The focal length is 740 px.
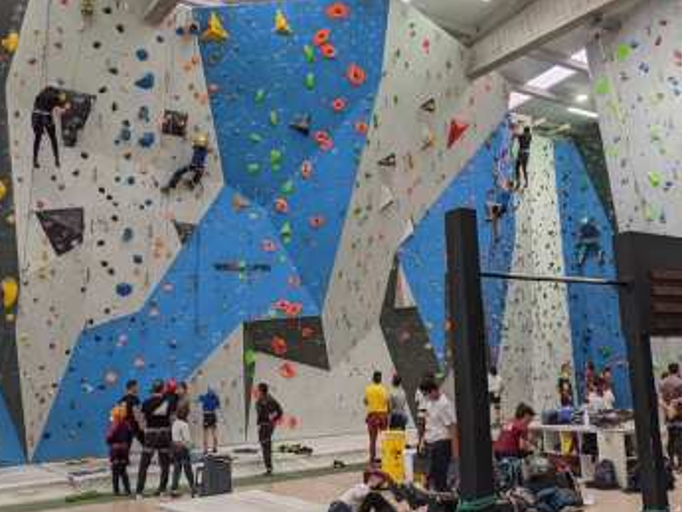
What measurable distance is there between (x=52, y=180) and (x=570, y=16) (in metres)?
9.38

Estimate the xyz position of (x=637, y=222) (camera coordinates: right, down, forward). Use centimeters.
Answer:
(538, -63, 1342)

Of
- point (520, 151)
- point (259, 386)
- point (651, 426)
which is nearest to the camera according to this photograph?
point (651, 426)

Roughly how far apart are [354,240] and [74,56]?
564cm

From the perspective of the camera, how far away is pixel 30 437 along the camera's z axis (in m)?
10.5

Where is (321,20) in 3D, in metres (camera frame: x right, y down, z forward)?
(-0.35, -4.23, 13.15)

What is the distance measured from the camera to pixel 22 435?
1045cm

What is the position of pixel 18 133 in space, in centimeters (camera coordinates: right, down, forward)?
(-473, -181, 1086)

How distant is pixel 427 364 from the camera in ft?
47.5

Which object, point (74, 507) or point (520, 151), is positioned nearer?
point (74, 507)

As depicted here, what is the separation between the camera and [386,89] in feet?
46.1

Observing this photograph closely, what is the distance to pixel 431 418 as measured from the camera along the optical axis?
720cm

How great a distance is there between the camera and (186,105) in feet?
40.2

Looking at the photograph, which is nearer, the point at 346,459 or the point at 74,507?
the point at 74,507

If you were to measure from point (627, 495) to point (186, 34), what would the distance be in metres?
9.50

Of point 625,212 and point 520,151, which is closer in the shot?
point 625,212

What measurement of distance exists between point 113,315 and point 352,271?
14.3 feet

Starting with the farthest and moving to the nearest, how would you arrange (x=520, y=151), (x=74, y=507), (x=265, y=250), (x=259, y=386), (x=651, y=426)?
(x=520, y=151), (x=265, y=250), (x=259, y=386), (x=74, y=507), (x=651, y=426)

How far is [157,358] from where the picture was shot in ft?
37.7

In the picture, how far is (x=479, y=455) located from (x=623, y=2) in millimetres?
12509

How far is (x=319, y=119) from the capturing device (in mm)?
13324

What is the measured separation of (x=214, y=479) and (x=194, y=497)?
291mm

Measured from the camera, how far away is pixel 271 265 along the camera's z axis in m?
12.8
